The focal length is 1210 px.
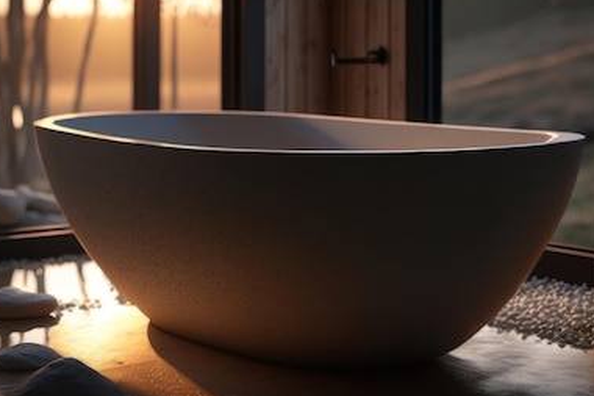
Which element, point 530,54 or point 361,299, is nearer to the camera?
point 361,299

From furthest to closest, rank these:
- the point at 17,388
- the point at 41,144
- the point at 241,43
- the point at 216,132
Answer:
1. the point at 241,43
2. the point at 216,132
3. the point at 41,144
4. the point at 17,388

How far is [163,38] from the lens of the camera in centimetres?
548

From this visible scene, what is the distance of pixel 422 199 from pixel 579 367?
2.15 feet

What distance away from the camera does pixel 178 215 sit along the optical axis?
279 cm

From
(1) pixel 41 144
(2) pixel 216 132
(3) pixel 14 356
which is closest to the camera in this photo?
(3) pixel 14 356

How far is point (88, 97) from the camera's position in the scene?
5.94 metres

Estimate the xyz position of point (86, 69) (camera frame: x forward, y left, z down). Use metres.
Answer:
(5.92, 1.03, -0.63)

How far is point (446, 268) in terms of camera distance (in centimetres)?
262

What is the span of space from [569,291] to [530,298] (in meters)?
0.21

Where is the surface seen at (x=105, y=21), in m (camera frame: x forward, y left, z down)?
(5.92, 0.94, -0.87)

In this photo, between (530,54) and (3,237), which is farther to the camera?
(530,54)

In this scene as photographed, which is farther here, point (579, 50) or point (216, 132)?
point (579, 50)

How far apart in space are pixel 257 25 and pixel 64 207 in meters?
1.90

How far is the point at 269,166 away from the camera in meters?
2.58

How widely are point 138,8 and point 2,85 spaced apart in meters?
1.18

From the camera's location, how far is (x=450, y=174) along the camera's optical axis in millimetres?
2531

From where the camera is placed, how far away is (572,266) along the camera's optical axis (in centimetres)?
398

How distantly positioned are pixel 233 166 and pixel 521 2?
5.14 meters

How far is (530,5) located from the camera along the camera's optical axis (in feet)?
24.3

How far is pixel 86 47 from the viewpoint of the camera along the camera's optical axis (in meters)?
5.90

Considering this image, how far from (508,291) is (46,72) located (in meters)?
3.55

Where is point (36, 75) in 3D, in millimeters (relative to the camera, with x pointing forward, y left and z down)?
(5770, 1243, -582)
